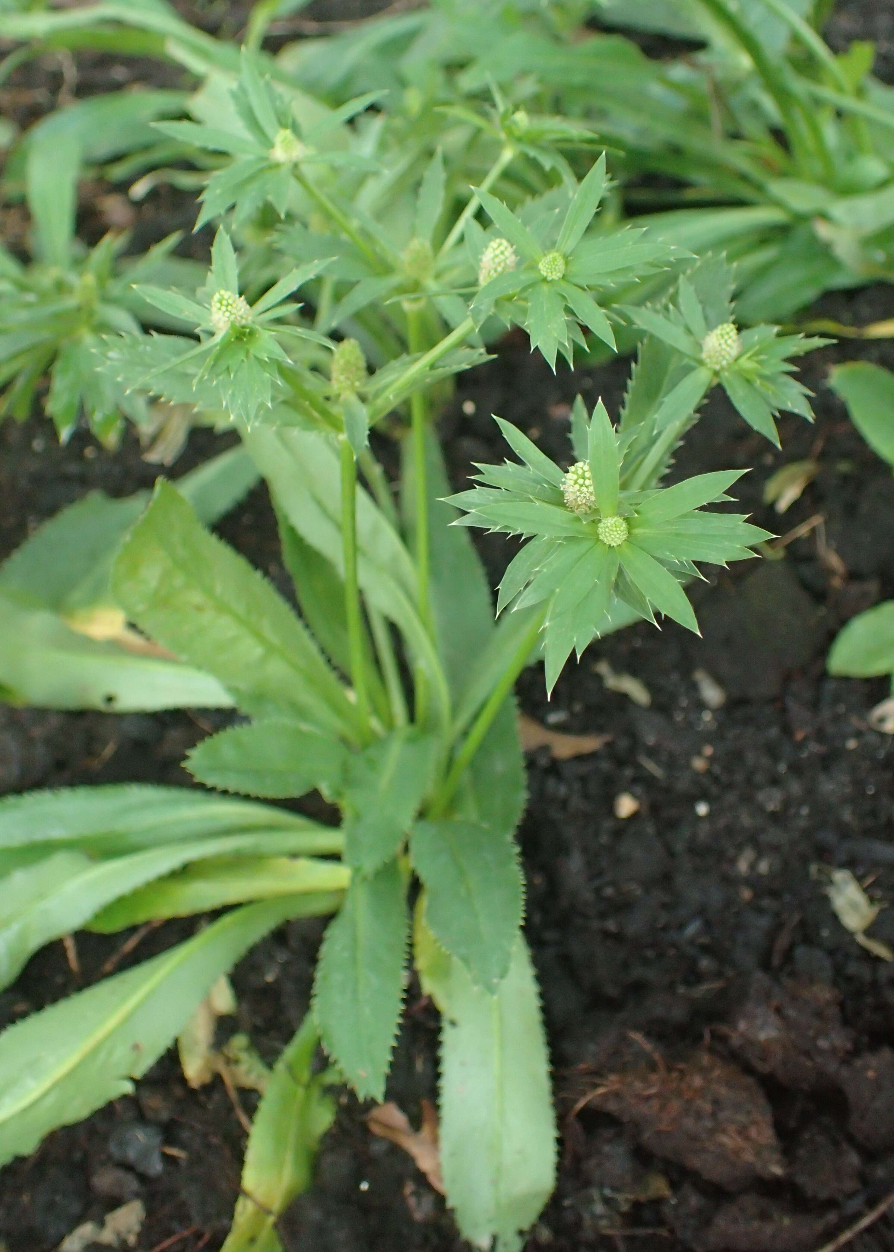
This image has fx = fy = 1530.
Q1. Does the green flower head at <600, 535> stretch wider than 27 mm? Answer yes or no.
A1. yes

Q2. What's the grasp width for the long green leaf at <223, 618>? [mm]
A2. roughly 27 mm

